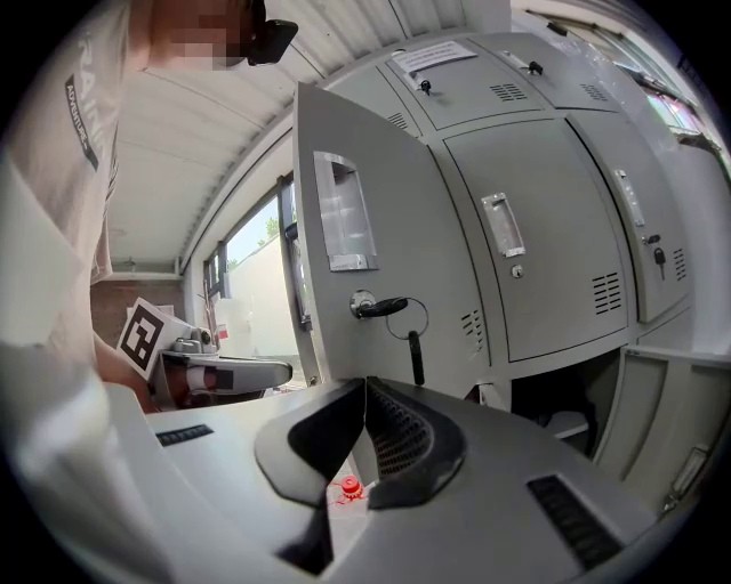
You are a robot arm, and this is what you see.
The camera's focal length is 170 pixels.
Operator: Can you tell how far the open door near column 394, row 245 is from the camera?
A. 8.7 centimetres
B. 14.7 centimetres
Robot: B
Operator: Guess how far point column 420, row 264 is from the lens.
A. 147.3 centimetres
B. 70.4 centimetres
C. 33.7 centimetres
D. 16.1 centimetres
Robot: D
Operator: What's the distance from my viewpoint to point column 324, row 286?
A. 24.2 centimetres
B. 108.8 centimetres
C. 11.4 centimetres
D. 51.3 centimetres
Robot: C
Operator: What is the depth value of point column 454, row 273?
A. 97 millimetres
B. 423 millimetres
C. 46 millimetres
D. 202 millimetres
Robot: D
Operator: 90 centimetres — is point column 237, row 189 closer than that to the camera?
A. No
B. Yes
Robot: A
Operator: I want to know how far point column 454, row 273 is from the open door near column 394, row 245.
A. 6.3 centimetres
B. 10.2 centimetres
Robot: B
